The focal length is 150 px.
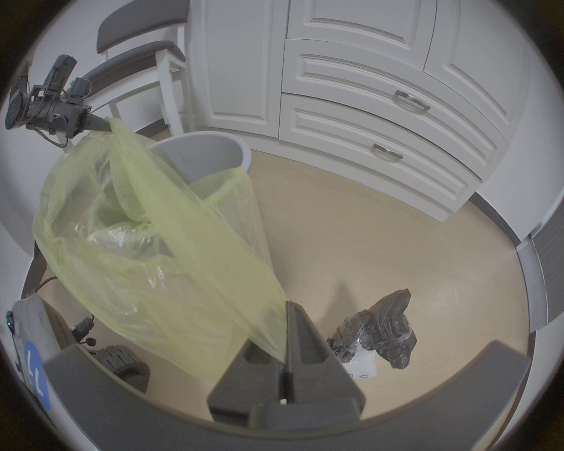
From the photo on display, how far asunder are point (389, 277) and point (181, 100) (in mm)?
1125

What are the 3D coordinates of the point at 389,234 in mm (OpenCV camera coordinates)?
(342, 27, 422)

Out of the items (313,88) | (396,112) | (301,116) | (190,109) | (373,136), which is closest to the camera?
(396,112)

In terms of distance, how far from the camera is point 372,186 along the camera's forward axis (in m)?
0.55

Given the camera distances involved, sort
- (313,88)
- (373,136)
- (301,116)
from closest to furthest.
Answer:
1. (313,88)
2. (373,136)
3. (301,116)

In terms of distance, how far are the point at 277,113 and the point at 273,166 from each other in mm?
204

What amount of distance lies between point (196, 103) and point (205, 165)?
601 mm

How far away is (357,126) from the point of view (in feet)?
1.33

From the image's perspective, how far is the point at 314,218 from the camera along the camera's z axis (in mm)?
434

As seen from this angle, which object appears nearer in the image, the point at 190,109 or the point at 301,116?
the point at 301,116

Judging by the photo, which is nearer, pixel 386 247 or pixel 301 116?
pixel 386 247

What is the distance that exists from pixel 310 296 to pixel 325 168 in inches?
19.12

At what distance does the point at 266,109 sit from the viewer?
1.582 ft

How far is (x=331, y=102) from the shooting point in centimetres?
38.4

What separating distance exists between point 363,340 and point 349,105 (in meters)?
0.57

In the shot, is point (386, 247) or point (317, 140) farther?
point (317, 140)

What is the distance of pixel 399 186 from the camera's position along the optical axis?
19.12 inches

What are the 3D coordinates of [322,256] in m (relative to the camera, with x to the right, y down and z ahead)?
(0.099, 0.075, 0.364)

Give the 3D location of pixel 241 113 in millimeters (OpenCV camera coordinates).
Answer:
(-164, -460, 525)

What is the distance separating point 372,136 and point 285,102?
0.31m

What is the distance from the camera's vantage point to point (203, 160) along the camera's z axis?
0.26 metres

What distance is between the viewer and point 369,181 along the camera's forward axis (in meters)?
0.54

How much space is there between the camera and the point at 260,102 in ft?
1.53
